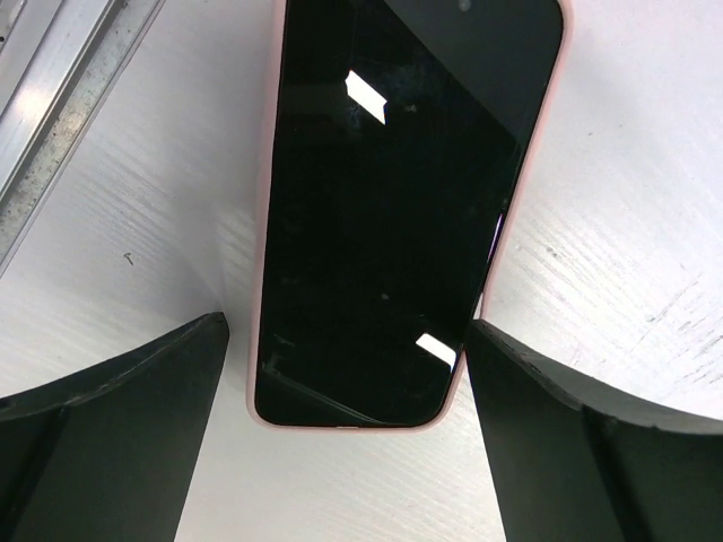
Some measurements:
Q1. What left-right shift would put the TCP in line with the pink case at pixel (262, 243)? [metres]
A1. Left by 0.024 metres

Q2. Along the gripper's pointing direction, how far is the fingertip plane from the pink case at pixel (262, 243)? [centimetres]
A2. 1.1 centimetres

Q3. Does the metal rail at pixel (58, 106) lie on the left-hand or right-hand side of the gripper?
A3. Left

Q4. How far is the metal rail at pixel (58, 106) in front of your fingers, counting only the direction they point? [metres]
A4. 0.029 metres

